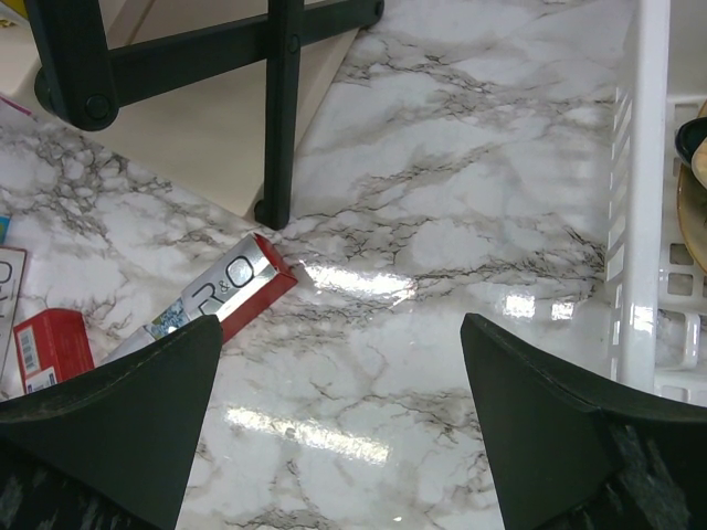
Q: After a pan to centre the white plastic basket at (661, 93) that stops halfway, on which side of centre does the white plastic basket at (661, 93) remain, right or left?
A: Right.
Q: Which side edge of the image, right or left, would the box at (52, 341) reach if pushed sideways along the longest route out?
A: Right.
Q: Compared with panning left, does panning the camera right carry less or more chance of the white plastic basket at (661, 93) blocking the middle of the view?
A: More.
